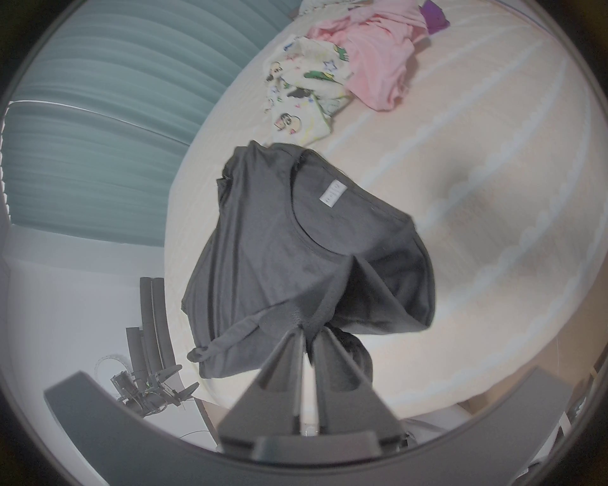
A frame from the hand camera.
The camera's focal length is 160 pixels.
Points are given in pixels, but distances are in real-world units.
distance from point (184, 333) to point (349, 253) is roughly 694 millimetres
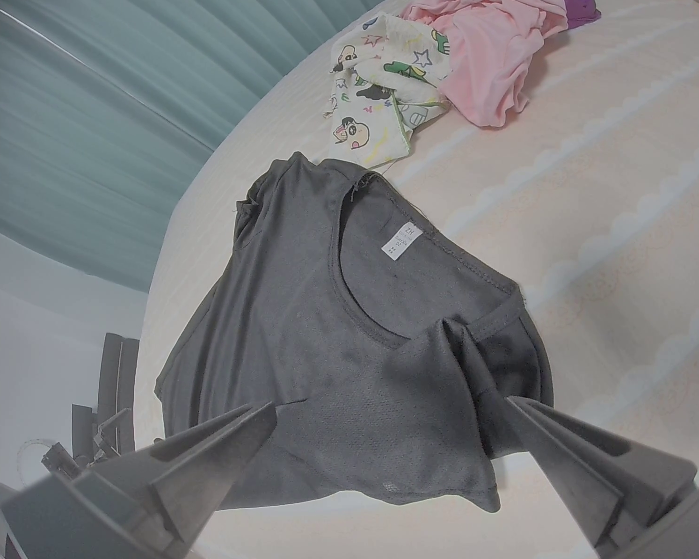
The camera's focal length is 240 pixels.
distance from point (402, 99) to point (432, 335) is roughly 229 millimetres
